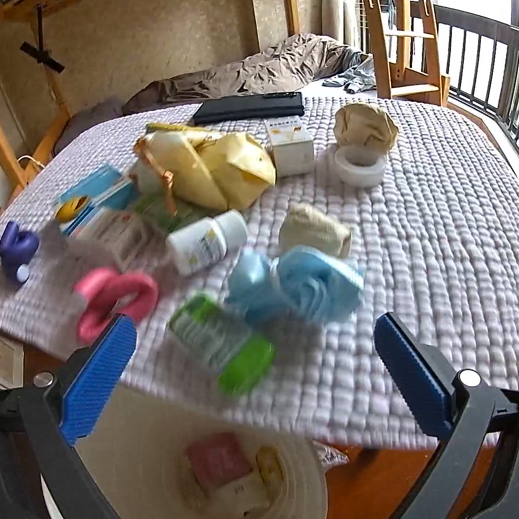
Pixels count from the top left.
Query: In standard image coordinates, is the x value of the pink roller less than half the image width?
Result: yes
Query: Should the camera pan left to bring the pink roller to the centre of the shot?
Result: yes
